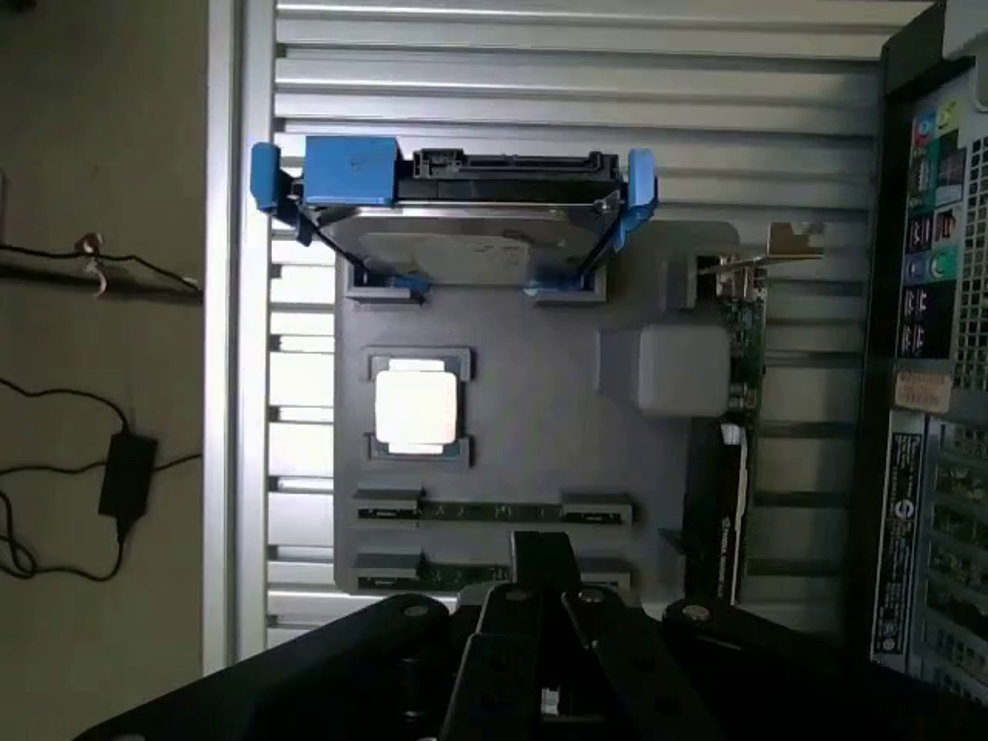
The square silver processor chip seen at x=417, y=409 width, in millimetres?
42 millimetres
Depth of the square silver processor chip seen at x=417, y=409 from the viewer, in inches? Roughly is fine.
12 inches
